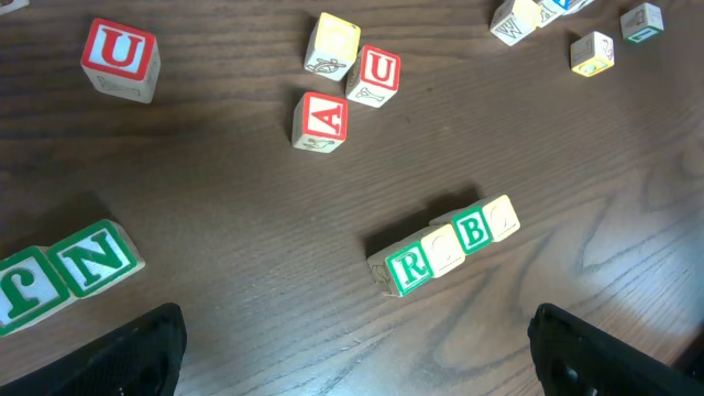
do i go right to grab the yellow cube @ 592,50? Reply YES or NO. YES
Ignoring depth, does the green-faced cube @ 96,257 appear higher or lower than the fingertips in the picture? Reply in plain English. The green-faced cube @ 96,257 is higher in the picture.
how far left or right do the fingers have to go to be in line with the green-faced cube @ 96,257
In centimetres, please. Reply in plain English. Lining my fingers up with the green-faced cube @ 96,257 takes a sideways move of 12.6 cm left.
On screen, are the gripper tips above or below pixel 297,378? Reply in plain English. In the image, the gripper tips are above pixel 297,378.
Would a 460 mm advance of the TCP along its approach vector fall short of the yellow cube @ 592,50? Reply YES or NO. NO
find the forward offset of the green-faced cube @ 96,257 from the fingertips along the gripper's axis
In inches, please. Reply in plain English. The along-axis distance from the fingertips to the green-faced cube @ 96,257 works out to 2.8 in.
